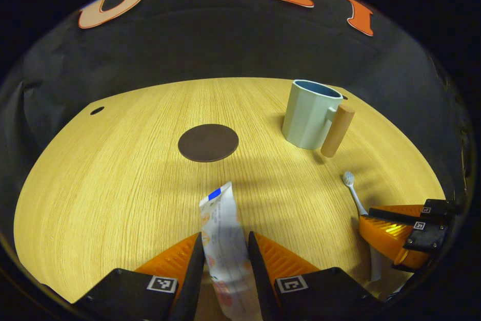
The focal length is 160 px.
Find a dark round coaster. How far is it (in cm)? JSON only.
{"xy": [208, 142], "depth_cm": 24.1}
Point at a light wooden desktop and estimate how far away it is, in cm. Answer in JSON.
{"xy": [102, 193], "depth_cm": 18.1}
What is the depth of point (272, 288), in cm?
6.2
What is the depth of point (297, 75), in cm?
48.6
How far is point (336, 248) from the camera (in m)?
0.130
